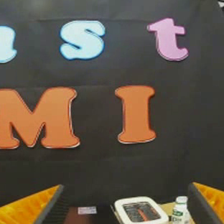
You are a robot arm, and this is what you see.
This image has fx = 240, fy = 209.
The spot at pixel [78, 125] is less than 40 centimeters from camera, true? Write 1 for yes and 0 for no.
0
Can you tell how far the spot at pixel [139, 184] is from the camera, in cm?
approximately 97 centimeters
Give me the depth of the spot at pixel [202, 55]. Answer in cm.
approximately 105 centimeters
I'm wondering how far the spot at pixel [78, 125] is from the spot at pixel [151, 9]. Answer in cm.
approximately 72 centimeters
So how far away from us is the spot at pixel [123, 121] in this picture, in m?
approximately 0.98 meters
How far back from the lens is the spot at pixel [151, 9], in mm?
approximately 1035 millimeters
